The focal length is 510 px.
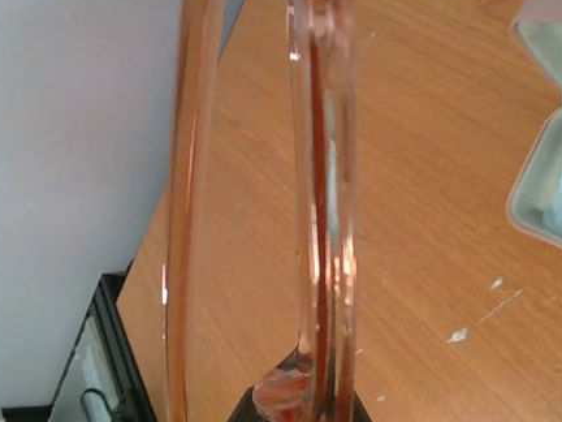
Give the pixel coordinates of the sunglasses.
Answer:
[327, 182]

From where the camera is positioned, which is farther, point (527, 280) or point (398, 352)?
point (398, 352)

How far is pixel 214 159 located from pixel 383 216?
256 mm

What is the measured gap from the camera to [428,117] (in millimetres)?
337

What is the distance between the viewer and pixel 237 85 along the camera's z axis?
0.545m

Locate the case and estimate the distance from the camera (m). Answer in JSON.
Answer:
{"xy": [532, 182], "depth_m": 0.261}

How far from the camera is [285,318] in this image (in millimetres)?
415

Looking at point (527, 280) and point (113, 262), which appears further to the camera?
point (113, 262)

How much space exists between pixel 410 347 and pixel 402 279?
4.3 centimetres

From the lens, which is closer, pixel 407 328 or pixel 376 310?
pixel 407 328

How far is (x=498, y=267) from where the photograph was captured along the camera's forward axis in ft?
0.915

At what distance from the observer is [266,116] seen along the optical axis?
49.1cm

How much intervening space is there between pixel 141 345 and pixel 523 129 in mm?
504

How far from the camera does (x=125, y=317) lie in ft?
2.206

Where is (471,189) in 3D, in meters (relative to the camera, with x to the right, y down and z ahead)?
(0.114, -0.013, 0.302)

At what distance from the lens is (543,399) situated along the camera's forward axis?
0.247m

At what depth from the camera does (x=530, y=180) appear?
261 mm

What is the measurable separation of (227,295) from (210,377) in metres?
0.081

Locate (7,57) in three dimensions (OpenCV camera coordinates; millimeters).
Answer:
(-298, -166, 564)
